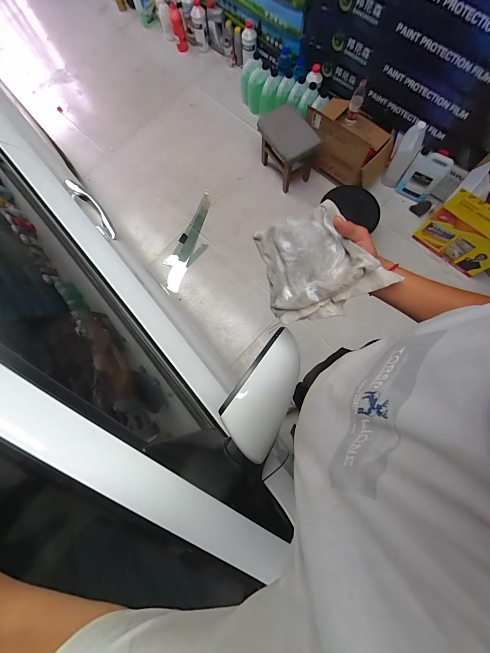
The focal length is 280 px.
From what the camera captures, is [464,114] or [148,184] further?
[148,184]

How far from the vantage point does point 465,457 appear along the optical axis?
0.586 ft

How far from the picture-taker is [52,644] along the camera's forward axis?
14.8cm

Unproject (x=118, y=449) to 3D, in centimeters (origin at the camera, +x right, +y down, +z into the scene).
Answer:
(-18.1, 17.5, 39.9)

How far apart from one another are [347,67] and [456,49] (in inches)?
20.65

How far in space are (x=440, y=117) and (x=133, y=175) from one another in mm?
1738

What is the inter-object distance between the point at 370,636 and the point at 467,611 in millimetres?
48

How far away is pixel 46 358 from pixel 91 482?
37.54 inches

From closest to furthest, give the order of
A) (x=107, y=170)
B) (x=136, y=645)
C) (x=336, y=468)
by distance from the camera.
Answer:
(x=136, y=645) → (x=336, y=468) → (x=107, y=170)

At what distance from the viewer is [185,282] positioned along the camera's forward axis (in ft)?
5.311

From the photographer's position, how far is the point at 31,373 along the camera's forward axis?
0.377 m

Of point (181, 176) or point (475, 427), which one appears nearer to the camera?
point (475, 427)

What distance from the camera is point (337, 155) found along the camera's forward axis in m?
1.513

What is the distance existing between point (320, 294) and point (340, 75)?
1.769m

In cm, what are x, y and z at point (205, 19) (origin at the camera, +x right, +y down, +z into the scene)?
(-25.1, -195.2, 178.0)

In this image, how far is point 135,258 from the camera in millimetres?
899

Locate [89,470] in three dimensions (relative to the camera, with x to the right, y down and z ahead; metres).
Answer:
(-0.203, 0.189, 0.366)

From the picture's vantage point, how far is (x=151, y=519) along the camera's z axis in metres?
0.392

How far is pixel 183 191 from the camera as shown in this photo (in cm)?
177.7

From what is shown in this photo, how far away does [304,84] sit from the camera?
1.571 meters

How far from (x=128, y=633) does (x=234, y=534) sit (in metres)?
0.376

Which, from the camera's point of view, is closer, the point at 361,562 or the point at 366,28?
the point at 361,562

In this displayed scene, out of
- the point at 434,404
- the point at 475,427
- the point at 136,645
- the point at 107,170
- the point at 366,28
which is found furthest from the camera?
the point at 107,170
